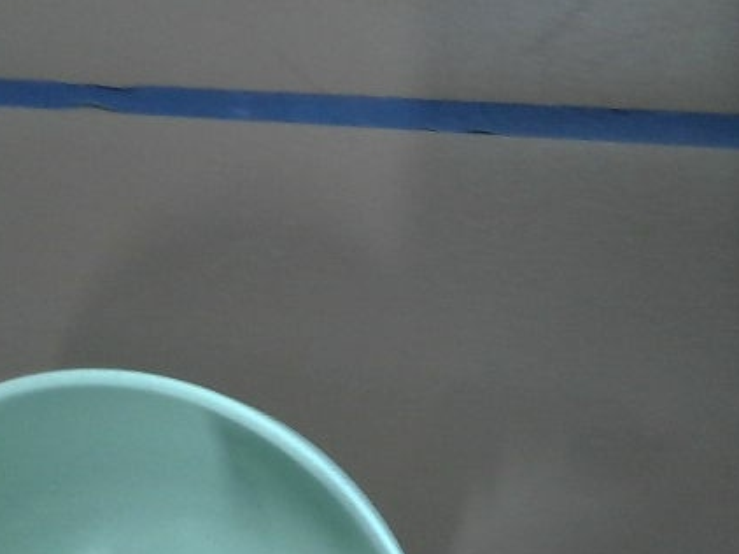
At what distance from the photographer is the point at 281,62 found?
0.871 feet

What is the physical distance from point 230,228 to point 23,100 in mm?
90

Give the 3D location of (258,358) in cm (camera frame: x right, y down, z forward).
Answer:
(-3.6, 2.6, 25.9)

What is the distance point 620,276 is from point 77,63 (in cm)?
19.4

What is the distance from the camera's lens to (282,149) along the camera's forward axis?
0.863ft

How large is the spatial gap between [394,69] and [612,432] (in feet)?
0.425

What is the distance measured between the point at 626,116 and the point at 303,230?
4.10 inches

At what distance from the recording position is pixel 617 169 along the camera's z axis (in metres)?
0.241

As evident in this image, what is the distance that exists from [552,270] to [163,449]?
12.3 cm

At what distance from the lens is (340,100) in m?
0.260

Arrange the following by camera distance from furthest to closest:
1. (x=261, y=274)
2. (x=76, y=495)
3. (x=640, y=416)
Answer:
(x=261, y=274), (x=640, y=416), (x=76, y=495)

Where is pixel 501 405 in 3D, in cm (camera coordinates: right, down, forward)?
(4.0, 3.9, 24.3)

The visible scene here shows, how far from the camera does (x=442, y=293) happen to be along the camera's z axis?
0.817 ft

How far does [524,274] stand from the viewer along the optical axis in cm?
24.4

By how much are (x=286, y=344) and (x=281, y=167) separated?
57 mm

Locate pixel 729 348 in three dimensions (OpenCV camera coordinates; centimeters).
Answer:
(10.3, 2.0, 23.1)

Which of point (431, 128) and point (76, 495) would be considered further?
point (431, 128)

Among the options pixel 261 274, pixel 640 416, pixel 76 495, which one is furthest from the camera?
pixel 261 274

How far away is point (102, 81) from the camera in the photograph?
0.278 meters

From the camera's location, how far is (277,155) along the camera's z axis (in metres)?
0.263

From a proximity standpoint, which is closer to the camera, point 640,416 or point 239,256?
point 640,416

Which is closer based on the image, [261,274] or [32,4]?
[261,274]

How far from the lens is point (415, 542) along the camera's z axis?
0.803 ft
